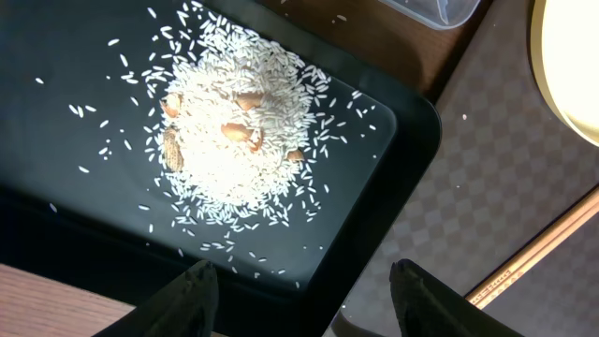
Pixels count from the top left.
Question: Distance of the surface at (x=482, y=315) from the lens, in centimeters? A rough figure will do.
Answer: 6 centimeters.

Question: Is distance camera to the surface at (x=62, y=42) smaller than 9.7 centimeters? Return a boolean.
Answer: False

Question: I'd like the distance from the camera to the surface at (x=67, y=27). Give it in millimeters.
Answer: 172 millimeters.

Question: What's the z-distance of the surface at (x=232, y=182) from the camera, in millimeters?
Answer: 201 millimeters.

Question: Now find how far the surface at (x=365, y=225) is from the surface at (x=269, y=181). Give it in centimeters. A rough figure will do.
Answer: 7 centimeters.

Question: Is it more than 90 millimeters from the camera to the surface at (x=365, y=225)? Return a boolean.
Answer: True

